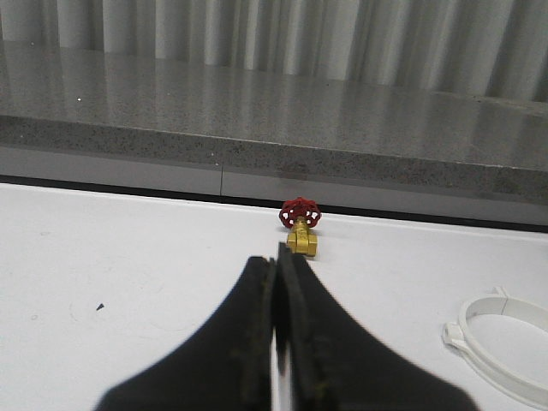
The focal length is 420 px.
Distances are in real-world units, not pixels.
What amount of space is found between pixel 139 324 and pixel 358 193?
1.139 feet

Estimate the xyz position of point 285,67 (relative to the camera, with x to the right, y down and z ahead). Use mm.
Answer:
(29, -315, 1111)

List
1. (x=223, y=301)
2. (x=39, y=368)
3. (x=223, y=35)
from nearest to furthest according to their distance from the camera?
(x=223, y=301) < (x=39, y=368) < (x=223, y=35)

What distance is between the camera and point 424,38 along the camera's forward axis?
1083 mm

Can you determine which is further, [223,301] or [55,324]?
[55,324]

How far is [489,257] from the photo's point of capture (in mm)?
531

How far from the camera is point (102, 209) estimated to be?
0.542 m

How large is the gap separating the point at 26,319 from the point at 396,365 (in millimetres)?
375

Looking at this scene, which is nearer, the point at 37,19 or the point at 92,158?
the point at 92,158

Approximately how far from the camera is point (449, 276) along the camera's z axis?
1.588 ft

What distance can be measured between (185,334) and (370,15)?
94.3 cm

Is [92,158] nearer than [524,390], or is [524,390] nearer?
[524,390]

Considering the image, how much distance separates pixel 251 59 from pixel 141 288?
815 millimetres

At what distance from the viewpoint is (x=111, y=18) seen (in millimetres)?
1064

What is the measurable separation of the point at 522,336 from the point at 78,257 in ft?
1.474

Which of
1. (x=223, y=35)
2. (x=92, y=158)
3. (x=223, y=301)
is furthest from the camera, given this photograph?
(x=223, y=35)

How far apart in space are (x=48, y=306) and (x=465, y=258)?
18.12 inches

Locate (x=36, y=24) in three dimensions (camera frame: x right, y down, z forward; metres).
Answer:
(-0.623, -0.424, 1.107)

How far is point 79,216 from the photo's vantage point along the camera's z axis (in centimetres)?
52.0

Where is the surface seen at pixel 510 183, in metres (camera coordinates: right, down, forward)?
(0.317, -0.004, 0.568)

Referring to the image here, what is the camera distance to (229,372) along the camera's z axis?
0.065 metres

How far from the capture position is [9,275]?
405mm

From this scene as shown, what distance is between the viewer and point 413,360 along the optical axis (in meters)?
0.360
